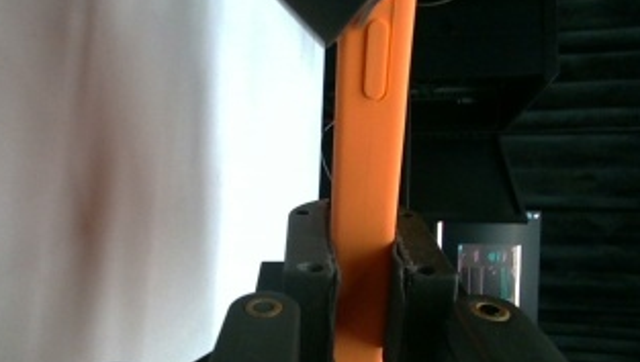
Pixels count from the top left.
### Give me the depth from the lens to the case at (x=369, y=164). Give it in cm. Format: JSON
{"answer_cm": 8.1}

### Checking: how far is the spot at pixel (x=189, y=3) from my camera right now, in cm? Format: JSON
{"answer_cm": 18.9}

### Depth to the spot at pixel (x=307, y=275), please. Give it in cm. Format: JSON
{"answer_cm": 7.4}

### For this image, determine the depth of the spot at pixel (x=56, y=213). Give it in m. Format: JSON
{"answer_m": 0.113}

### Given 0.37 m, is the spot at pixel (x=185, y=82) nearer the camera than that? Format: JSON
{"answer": true}

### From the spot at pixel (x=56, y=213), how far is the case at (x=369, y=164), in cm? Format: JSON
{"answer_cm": 8.5}

